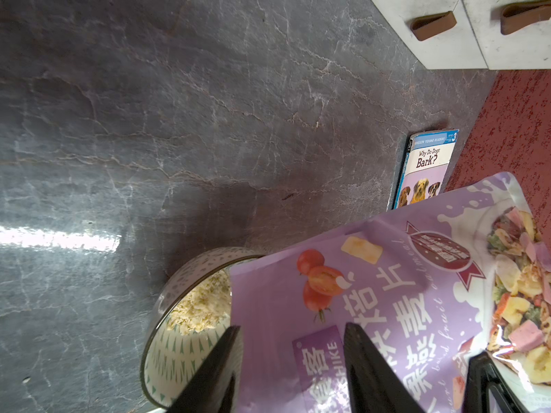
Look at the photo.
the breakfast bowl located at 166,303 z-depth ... 14 cm.
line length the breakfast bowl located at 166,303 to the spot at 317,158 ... 19 cm.
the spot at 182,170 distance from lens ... 17 cm.
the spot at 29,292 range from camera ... 15 cm.
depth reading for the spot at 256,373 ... 11 cm.
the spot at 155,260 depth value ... 18 cm.
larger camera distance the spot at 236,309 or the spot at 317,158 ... The spot at 317,158.
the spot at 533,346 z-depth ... 13 cm.
